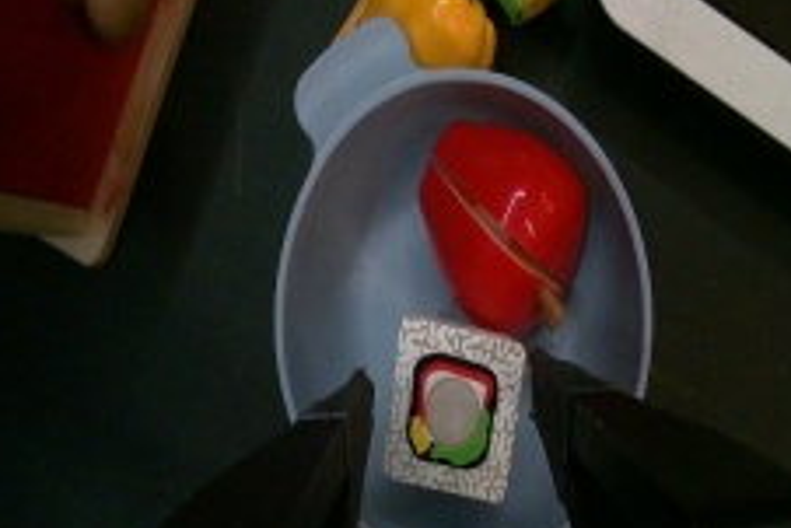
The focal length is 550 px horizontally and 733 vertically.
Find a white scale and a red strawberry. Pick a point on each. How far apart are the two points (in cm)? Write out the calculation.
White scale: at (778, 8), depth ≈ 18.5 cm
Red strawberry: at (512, 215), depth ≈ 16.8 cm
Gap across the image ≈ 10.8 cm
Depth gap = 18.5 - 16.8 = 1.7 cm
Distance = √(gap across the image² + depth gap²) = √(10.8² + 1.7²) = 10.9 cm
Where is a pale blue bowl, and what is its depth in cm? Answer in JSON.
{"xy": [334, 218], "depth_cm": 18.7}
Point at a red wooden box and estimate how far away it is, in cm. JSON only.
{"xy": [96, 26], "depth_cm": 16.1}
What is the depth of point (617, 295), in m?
0.182
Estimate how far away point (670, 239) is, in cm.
21.8
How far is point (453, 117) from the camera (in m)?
0.182
